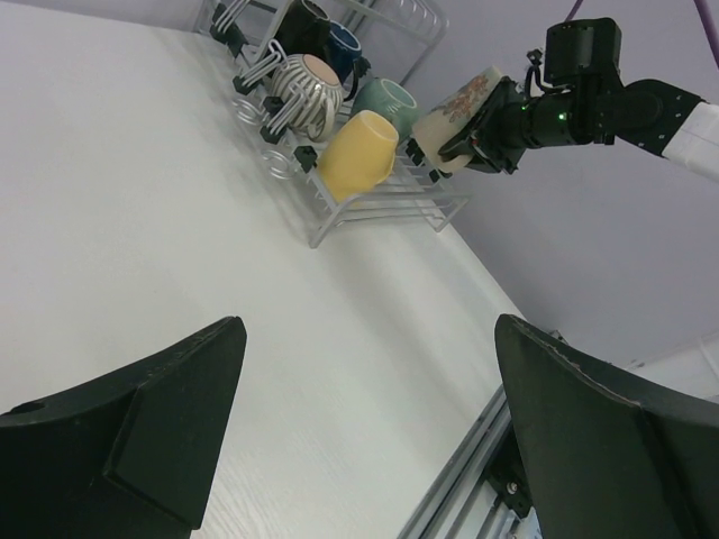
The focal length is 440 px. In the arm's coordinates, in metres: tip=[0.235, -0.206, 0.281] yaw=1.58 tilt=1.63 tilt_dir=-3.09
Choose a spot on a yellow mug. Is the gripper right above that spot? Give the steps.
Yellow mug: at (355, 162)
Where the gripper would land: (159, 514)
Error right in the image: about 0.079 m
Error up in the image: about 0.375 m
Image right, in the arm's axes = (cos(yaw), sin(yaw)) = (cos(1.58), sin(1.58)) = (-0.009, 1.000)
Image up, in the arm's axes = (-sin(yaw), cos(yaw)) = (-1.000, -0.009)
Move = error right * image right + error up * image up = 0.079 * (-0.009, 1.000) + 0.375 * (-1.000, -0.009) = (-0.376, 0.076) m
New position = tip + move = (0.235, -0.206) + (-0.376, 0.076) = (-0.141, -0.130) m
Distance to move = sqrt((-0.376)^2 + 0.076^2) = 0.384 m
Lined up (within 0.02 m)? 0.384 >= 0.02, so no
